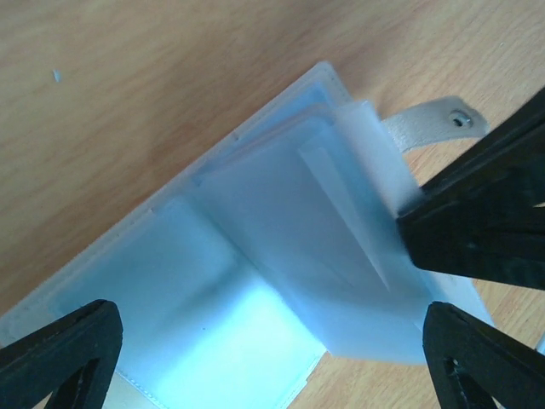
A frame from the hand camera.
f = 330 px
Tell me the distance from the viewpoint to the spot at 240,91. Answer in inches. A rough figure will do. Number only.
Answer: 5
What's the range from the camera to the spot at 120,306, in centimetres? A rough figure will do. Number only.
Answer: 12
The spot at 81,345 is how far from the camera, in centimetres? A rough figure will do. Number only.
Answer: 8
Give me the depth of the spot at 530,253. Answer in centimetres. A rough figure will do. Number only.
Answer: 7
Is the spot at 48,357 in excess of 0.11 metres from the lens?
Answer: no
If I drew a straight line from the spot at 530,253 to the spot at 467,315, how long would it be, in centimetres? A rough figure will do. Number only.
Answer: 2
